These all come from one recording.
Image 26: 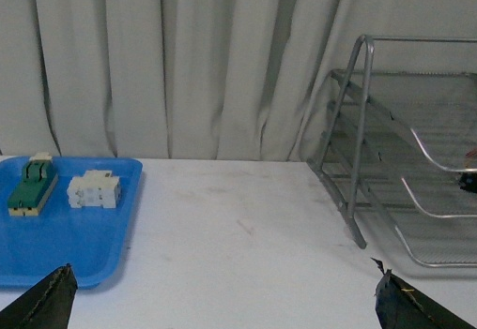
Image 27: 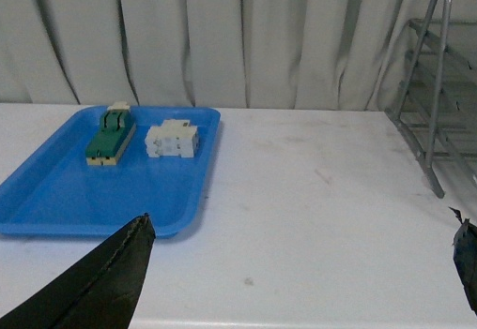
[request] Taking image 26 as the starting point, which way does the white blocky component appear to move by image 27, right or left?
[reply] Right
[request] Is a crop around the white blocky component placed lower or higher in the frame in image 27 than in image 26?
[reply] Higher
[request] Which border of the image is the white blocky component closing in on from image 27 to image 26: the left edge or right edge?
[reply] Left edge
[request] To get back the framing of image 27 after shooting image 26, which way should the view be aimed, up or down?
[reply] Down
